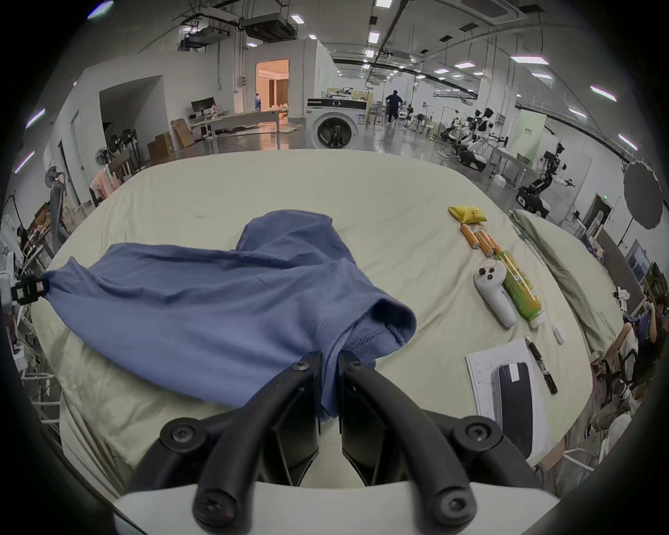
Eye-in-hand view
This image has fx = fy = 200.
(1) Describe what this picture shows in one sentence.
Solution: A black gripper holds a piece of cloth over a covered table with a game controller, a notepad and other small items on it, in a large, bright workspace.
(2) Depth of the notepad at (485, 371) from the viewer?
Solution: About 205 millimetres.
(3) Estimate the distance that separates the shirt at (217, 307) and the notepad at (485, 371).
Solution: About 378 millimetres, straight-line.
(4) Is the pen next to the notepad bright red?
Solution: No, it's black.
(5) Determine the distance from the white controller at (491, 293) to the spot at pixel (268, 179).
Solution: About 651 millimetres, straight-line.
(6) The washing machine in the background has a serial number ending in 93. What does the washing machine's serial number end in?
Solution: It ends in 93.
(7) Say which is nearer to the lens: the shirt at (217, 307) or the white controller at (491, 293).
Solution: The nearer one is the shirt.
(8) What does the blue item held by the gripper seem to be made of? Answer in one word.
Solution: Fabric
